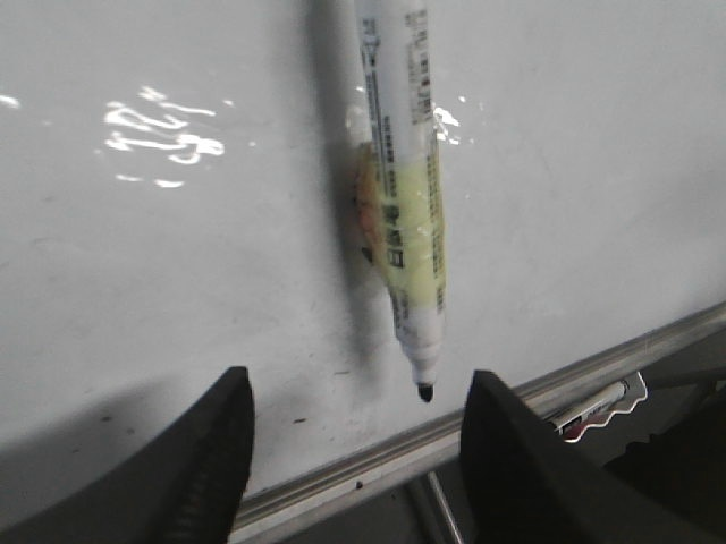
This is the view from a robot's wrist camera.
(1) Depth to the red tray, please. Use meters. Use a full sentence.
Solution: No red tray in view, so I can't say.
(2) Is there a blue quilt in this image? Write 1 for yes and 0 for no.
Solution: 0
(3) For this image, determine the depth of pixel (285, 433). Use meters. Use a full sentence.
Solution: The camera depth at pixel (285, 433) is 0.169 m.
